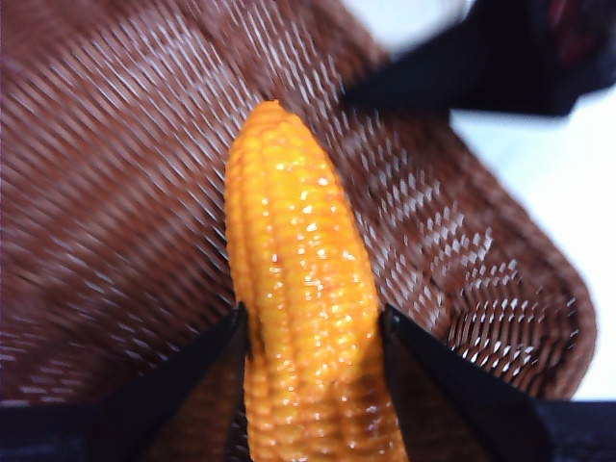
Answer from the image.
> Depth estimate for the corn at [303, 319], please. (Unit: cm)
12.8
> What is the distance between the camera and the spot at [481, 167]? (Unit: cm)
20.6
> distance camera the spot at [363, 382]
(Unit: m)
0.123
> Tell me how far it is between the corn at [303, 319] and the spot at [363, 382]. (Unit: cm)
2.4
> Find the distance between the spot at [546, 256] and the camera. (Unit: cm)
20.6
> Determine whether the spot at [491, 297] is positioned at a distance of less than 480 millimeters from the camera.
Yes
